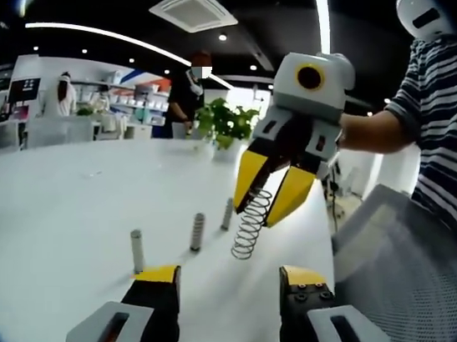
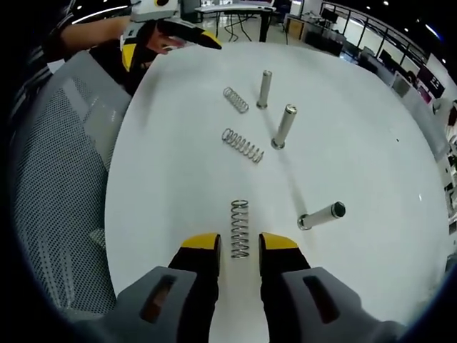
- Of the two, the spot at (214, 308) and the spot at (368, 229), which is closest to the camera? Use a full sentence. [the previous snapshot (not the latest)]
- Of the two, the spot at (214, 308) and the spot at (368, 229), the one nearest the camera is the spot at (214, 308).
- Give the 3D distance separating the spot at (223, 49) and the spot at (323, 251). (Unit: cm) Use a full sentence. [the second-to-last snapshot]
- A straight line from the spot at (223, 49) to the spot at (323, 251) would be 451.6 cm long.
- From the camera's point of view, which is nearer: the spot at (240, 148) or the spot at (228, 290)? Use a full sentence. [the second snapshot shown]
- Of the spot at (240, 148) and the spot at (228, 290), the shallower in depth is the spot at (228, 290).
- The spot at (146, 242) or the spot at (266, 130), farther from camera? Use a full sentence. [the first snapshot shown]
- Of the spot at (146, 242) and the spot at (266, 130), the one sitting further away is the spot at (146, 242).
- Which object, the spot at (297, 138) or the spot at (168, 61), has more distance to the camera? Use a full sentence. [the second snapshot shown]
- In terms of distance to the camera, between the spot at (297, 138) and the spot at (168, 61) the larger belongs to the spot at (168, 61).
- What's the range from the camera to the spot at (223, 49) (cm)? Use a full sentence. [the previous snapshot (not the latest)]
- The camera sees the spot at (223, 49) at a depth of 353.9 cm.
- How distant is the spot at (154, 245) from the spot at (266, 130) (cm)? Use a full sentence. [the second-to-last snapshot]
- Measured point to point, the spot at (266, 130) and the spot at (154, 245) are 20.5 cm apart.
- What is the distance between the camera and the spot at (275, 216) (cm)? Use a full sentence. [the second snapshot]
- From the lens, the spot at (275, 216) is about 13.4 cm away.
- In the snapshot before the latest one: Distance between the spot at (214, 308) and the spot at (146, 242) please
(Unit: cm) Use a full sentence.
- The direct distance between the spot at (214, 308) and the spot at (146, 242) works out to 13.4 cm.
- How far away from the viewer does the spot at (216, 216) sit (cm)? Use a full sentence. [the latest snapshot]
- The camera is separated from the spot at (216, 216) by 13.3 cm.
